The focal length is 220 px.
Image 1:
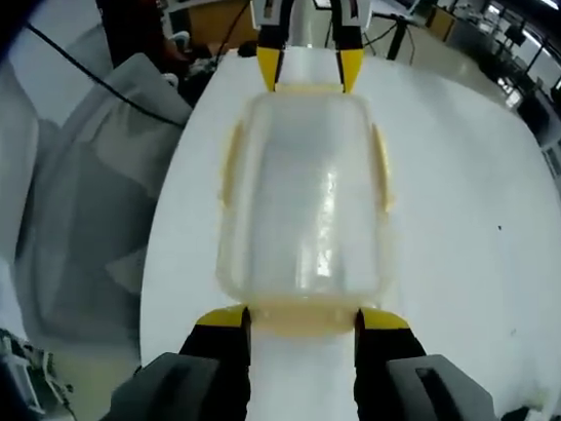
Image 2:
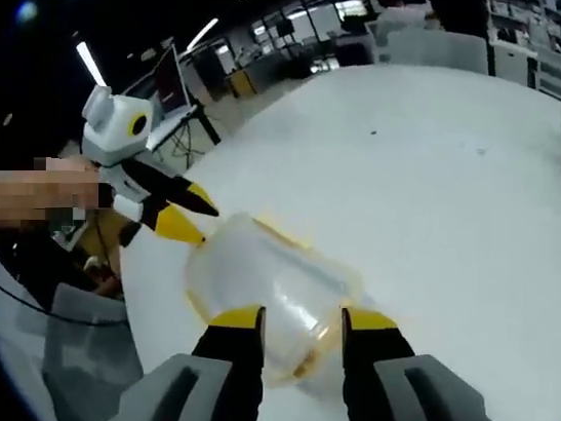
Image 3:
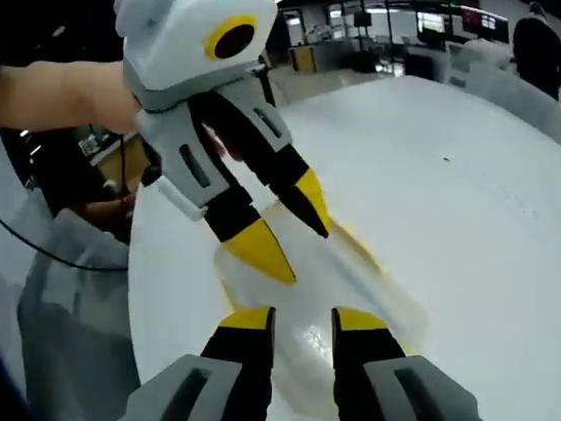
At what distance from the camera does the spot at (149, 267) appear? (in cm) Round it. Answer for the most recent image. 30 centimeters.
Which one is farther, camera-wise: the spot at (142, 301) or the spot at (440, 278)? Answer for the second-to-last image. The spot at (142, 301).
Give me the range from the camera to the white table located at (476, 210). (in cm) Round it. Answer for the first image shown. 26 centimeters.
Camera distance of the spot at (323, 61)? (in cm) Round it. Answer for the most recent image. 411 centimeters.
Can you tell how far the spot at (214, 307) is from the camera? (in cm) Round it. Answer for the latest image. 23 centimeters.
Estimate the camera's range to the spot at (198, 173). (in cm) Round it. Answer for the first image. 31 centimeters.
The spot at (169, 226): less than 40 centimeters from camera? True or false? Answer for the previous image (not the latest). True.
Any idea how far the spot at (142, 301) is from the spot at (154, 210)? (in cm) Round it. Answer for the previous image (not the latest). 27 centimeters.
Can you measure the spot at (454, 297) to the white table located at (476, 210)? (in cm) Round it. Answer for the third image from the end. 17 centimeters.
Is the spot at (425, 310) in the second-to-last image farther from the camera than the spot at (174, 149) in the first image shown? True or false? False.
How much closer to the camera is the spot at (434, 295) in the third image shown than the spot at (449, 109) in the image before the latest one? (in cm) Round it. 17 centimeters.
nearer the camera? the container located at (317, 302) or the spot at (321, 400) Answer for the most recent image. The spot at (321, 400).
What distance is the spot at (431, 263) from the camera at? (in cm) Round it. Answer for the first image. 24 centimeters.
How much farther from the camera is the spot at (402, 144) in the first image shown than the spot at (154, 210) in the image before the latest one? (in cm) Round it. 14 centimeters.
